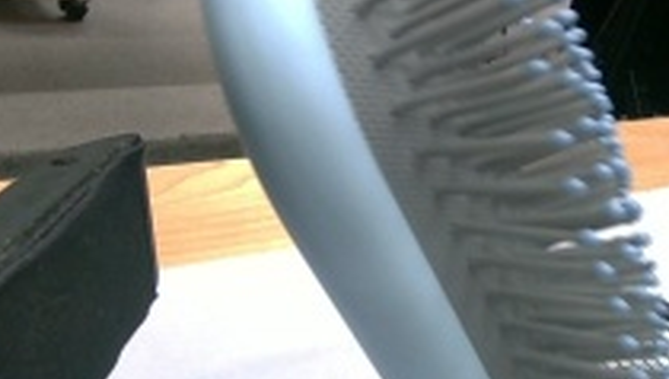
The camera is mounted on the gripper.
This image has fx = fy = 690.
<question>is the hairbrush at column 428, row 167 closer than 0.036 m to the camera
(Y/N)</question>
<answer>N</answer>
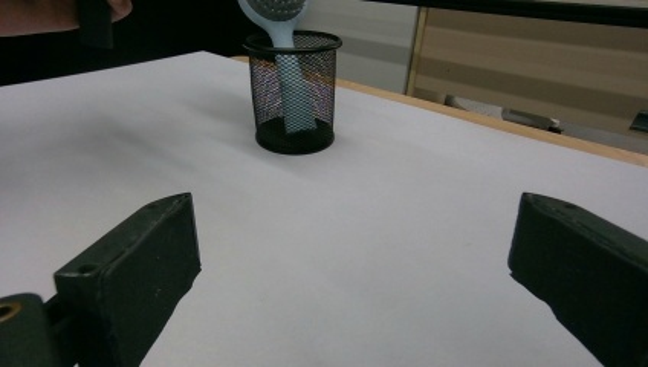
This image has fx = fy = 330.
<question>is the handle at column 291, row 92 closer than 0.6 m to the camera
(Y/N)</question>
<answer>Y</answer>
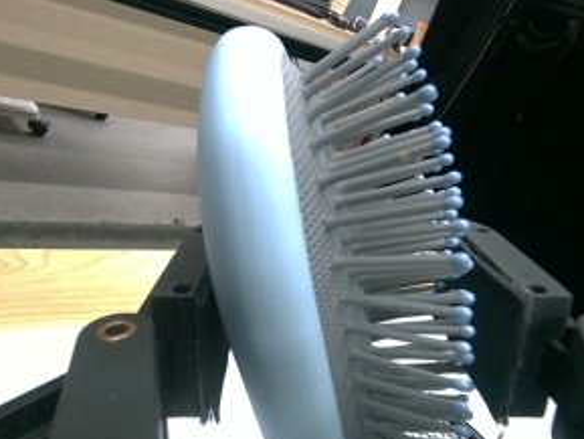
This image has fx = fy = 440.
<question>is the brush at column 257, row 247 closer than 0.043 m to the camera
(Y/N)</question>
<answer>N</answer>
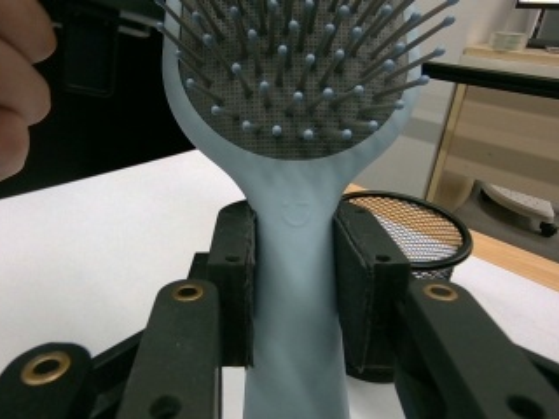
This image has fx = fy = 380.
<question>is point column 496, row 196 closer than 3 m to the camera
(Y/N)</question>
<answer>Y</answer>
